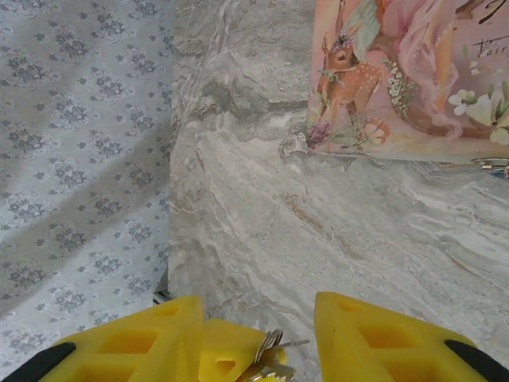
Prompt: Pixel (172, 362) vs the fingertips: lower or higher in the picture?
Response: In the picture, pixel (172, 362) appears lower than the fingertips.

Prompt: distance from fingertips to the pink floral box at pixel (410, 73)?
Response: Around 16.6 centimeters, I'd say.

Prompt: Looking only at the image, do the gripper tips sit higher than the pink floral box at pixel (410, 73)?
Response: No.

